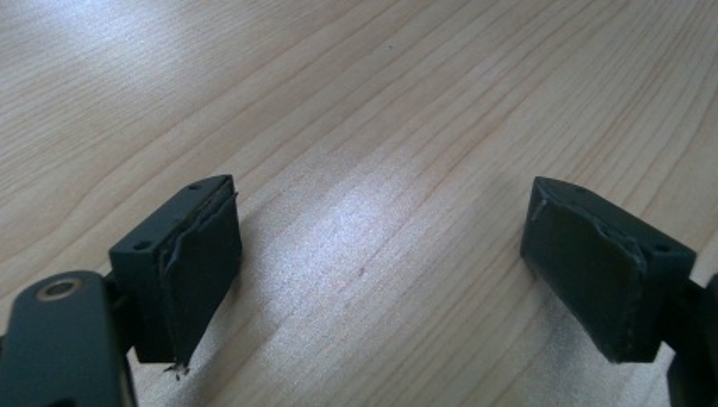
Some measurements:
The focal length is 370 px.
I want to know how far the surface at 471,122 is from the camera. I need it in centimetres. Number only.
12.3

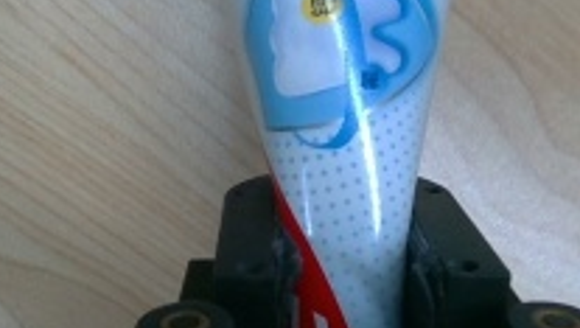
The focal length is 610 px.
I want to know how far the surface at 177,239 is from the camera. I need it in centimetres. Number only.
16.4

